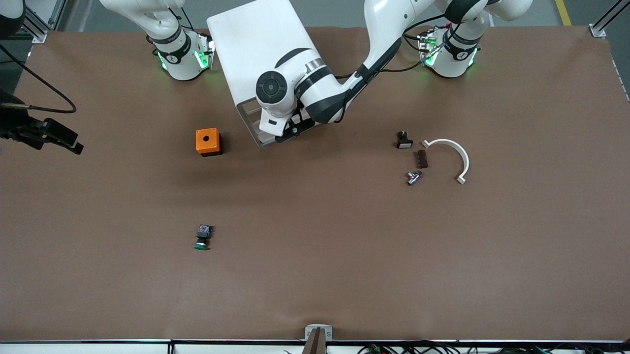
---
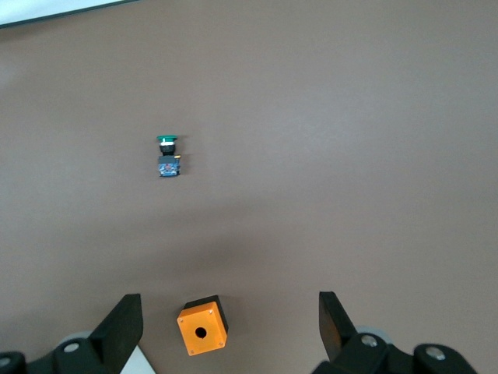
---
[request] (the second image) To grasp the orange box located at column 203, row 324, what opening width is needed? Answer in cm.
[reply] Approx. 9.0 cm.
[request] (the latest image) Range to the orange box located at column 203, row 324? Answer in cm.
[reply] Approx. 56.2 cm.
